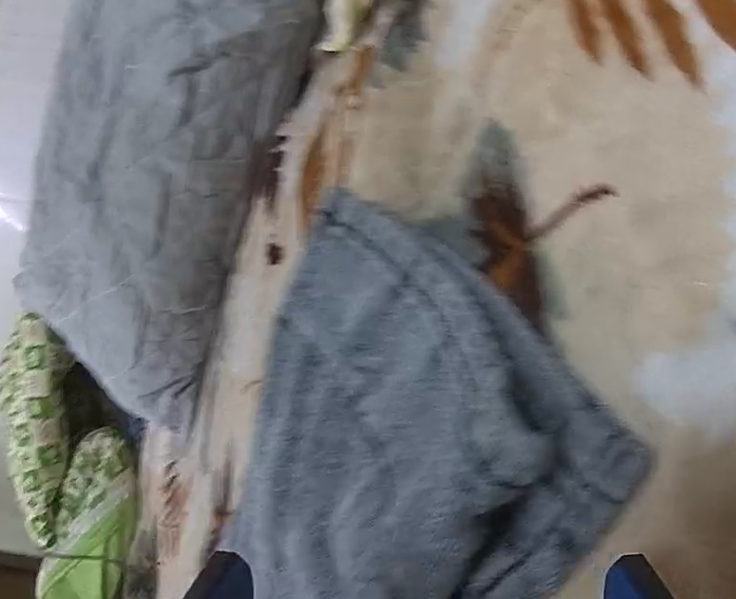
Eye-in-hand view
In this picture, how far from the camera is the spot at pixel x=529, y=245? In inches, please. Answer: Approximately 7.5in.
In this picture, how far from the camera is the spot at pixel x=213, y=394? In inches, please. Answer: Approximately 23.4in.
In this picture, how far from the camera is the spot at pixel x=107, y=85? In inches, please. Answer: Approximately 22.0in.
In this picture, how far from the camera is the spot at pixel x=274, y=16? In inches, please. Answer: Approximately 17.8in.
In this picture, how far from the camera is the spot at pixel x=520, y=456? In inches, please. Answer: Approximately 5.0in.
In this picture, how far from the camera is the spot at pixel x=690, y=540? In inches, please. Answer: Approximately 4.3in.
